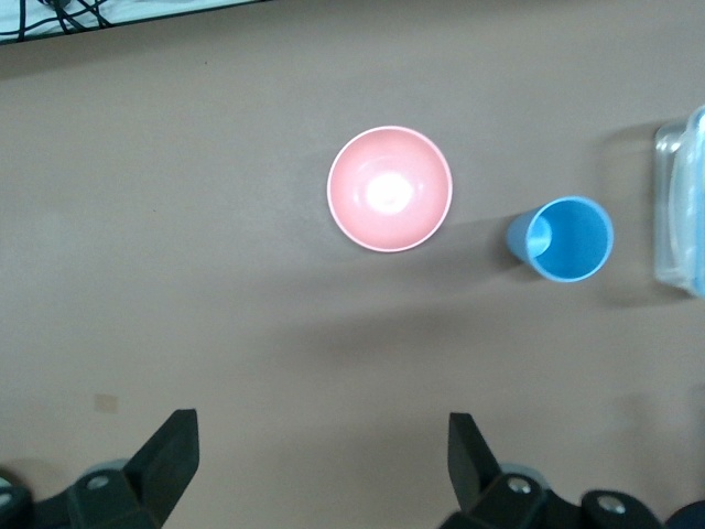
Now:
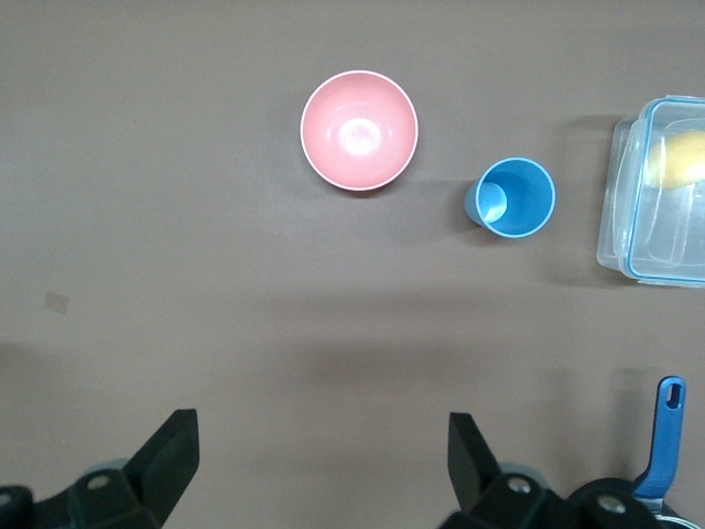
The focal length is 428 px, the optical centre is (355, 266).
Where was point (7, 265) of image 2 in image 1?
[51, 374]
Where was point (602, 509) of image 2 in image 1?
on the gripper
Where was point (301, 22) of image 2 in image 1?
[307, 81]
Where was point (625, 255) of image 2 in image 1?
[694, 275]
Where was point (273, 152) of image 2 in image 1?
[300, 219]
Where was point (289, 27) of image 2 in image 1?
[296, 87]
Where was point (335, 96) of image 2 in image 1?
[357, 155]
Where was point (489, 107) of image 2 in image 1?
[518, 136]
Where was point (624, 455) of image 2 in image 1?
out of view
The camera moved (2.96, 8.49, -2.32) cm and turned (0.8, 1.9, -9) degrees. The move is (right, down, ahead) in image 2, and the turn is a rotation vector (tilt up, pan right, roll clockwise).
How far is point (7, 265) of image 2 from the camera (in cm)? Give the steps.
Same point in image 1: (51, 374)
Lens distortion: small
Without the rotation = (51, 374) rotated by (-0.8, -1.9, 9) degrees = (14, 332)
Disparity in y = 332 - 265 = 67 px
Pixels from centre = 332 - 266 = 66 px
Depth = (focal length × move down - pixels from centre × move ahead) / disparity = (428 × 8.49 - 66 × (-2.32)) / 67 = (3633.72 - (-153.12)) / 67 = 3786.84 / 67 = 56.5 cm
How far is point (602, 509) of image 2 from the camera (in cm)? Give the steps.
Same point in image 1: it moves with the camera, so can't triangulate
Depth by eye ≈ 9.3 cm
